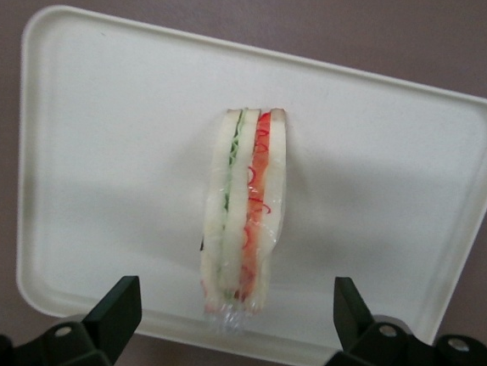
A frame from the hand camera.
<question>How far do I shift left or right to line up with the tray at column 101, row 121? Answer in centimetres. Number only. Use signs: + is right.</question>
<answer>-12.1</answer>
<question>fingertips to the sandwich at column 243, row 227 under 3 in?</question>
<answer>Yep</answer>
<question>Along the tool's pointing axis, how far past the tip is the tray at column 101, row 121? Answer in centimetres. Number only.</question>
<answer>12.0</answer>
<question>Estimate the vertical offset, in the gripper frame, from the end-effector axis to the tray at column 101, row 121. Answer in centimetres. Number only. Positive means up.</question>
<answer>7.9</answer>
